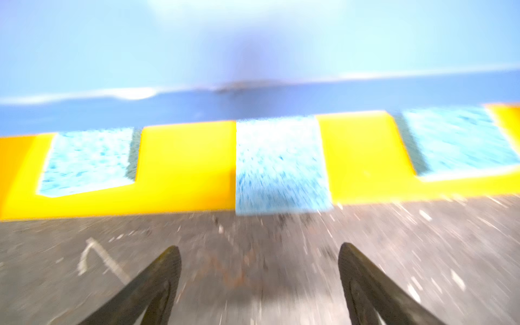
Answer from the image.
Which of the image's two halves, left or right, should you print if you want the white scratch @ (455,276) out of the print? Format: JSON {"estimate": "left"}
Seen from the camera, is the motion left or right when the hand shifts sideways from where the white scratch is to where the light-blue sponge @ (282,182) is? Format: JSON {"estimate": "left"}
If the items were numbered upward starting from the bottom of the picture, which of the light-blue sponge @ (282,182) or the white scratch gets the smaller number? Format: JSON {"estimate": "the white scratch"}
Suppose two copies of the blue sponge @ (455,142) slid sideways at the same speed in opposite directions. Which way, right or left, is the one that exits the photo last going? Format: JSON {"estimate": "left"}
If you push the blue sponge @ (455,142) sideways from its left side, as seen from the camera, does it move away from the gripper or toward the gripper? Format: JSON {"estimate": "away from the gripper"}
